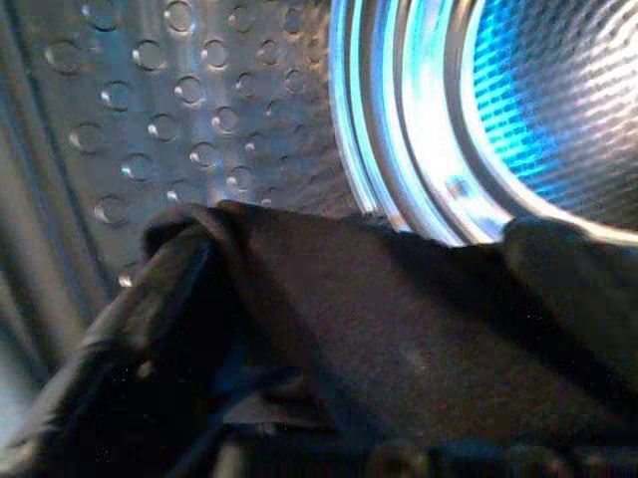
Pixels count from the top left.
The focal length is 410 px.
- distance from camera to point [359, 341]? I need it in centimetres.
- 7.7 centimetres, roughly.
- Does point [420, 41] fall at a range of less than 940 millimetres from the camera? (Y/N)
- Y.
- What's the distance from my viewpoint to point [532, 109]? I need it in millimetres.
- The depth is 412 millimetres.
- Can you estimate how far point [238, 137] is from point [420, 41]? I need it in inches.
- Straight line: 8.3 inches.
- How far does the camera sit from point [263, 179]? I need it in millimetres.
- About 395 millimetres.
